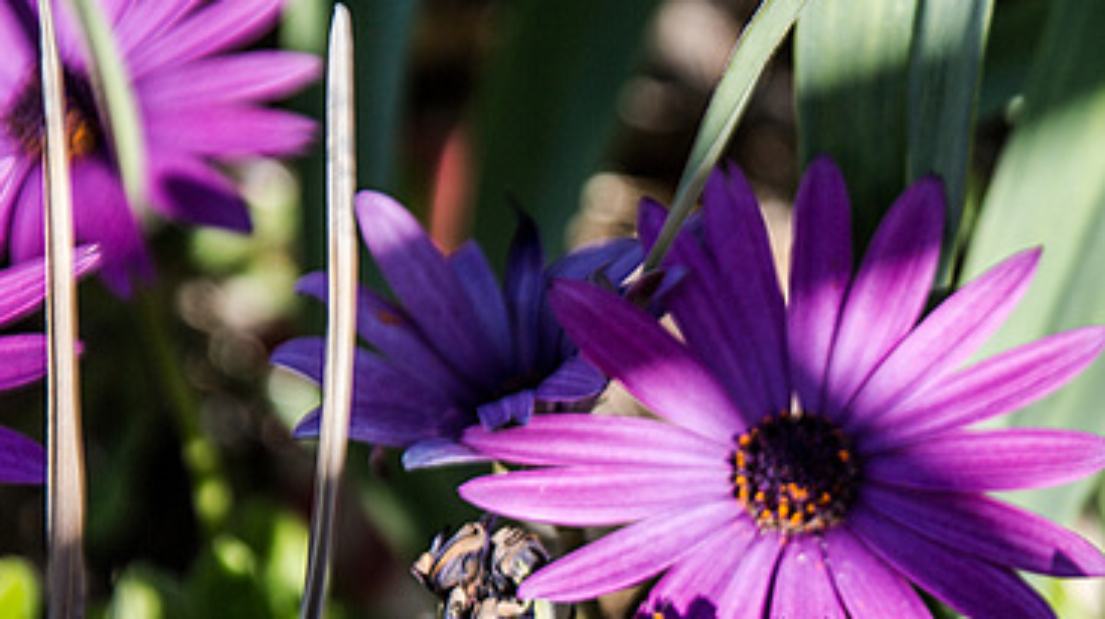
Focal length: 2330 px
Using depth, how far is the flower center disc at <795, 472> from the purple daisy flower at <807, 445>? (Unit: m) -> Close to 0.003 meters.
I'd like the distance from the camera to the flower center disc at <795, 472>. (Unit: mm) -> About 216 millimeters from the camera.
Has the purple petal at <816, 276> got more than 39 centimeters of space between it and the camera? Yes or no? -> no
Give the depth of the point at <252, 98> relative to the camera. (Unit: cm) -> 24.1 centimeters.
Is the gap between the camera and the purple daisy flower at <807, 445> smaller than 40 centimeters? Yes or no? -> yes
